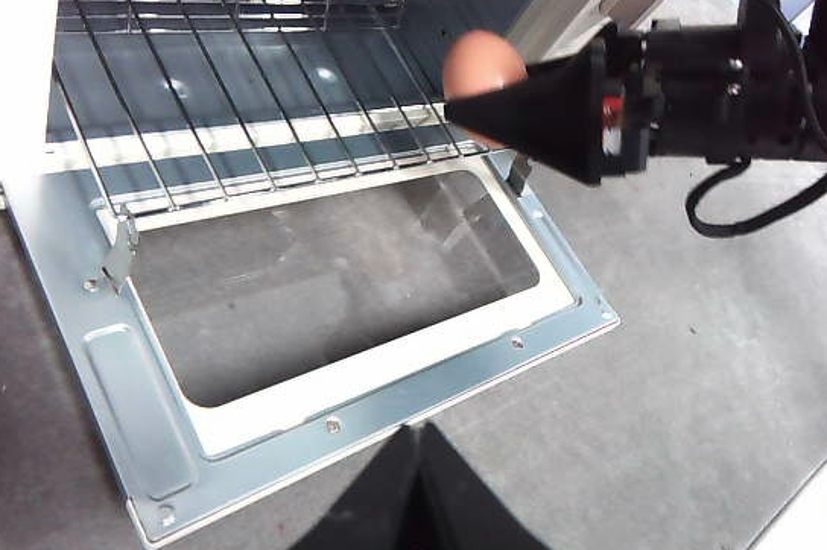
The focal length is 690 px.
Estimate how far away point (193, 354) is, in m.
0.332
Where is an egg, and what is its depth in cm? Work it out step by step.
Location: (484, 63)
Edges: (443, 70), (517, 52)
Apparent size = √((517 − 443)² + (70 − 52)²) = 76 px
Actual size ≈ 3.8 cm
Depth = focal length × actual size ÷ apparent size = 690 × 3.8 ÷ 76 = 34.5 cm
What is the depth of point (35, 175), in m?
0.290
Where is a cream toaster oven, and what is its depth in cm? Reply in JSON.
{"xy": [288, 263], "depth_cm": 38.4}
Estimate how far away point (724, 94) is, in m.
0.297
